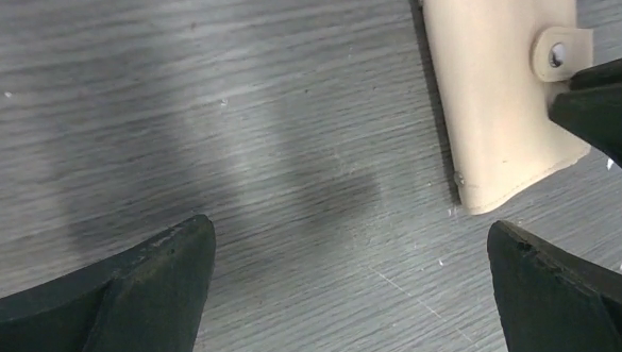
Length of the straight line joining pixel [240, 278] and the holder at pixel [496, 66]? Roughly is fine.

5in

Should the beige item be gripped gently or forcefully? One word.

Gently

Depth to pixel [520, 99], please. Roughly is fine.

7in

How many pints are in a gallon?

There are 8 pints in a gallon.

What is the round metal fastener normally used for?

Keeping a flap closed

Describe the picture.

A beige, leather-like case with a snapped tab lies on a grey wood-grain surface, with black gripper fingers at the edges of the view.

